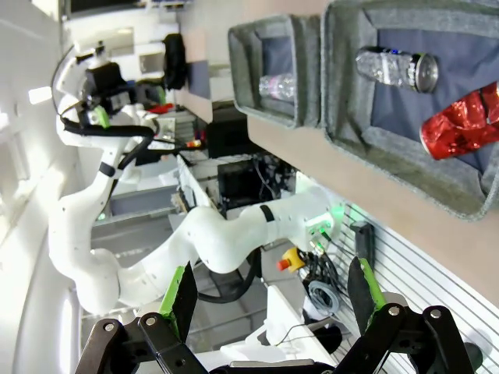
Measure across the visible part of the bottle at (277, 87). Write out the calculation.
Real size: about 5.1 cm
Endpoints: (277, 75), (277, 99)
Apparent size = 99 - 75 = 24 px
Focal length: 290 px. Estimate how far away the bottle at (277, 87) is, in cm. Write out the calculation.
Depth = focal length * real size / apparent size = 290 * 5.1 / 24 = 61.6 cm
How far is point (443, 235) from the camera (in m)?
0.334
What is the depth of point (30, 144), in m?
2.711
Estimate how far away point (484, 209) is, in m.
0.201
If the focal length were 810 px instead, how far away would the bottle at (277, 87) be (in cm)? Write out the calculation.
Depth = focal length * real size / apparent size = 810 * 5.1 / 24 = 172.1 cm
